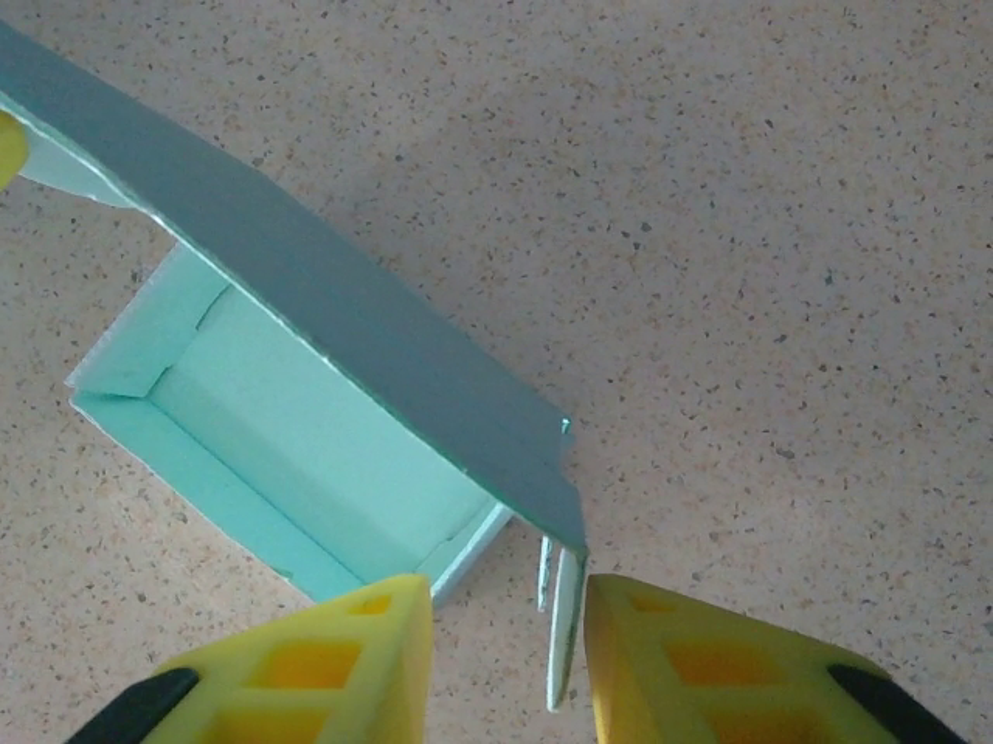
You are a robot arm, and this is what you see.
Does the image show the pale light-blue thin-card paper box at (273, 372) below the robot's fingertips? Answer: No.
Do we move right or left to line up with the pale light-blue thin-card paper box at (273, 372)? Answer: Left.
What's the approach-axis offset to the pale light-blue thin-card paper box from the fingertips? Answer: Around 16.2 centimetres.
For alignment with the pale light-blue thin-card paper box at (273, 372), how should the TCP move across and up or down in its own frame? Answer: Left: 9.7 centimetres; down: 3.9 centimetres.
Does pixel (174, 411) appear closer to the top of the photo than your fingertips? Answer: Yes.
